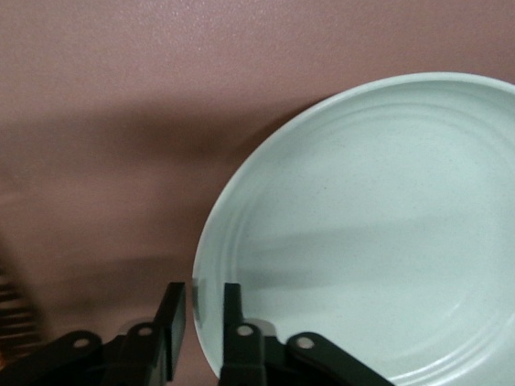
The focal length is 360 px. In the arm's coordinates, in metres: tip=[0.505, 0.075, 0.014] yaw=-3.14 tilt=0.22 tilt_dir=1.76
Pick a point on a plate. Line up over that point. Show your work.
Plate: pixel (363, 228)
Going straight down, the gripper lands at: (202, 304)
Error right in the image ≈ 0.082 m
Error up in the image ≈ 0.026 m
Image right, in the arm's axes = (cos(yaw), sin(yaw)) = (cos(-3.14), sin(-3.14)) = (-1.000, -0.002)
Image up, in the arm's axes = (-sin(yaw), cos(yaw)) = (0.002, -1.000)
Move = error right × image right + error up × image up = 0.082 × (-1.000, -0.002) + 0.026 × (0.002, -1.000) = (-0.082, -0.026) m
Target = tip + move = (0.505, 0.075) + (-0.082, -0.026) = (0.423, 0.049) m
Length of the move = √((-0.082)² + (-0.026)²) = 0.086 m
Already lined up (within 0.02 m)? 0.086 ≥ 0.02, so no
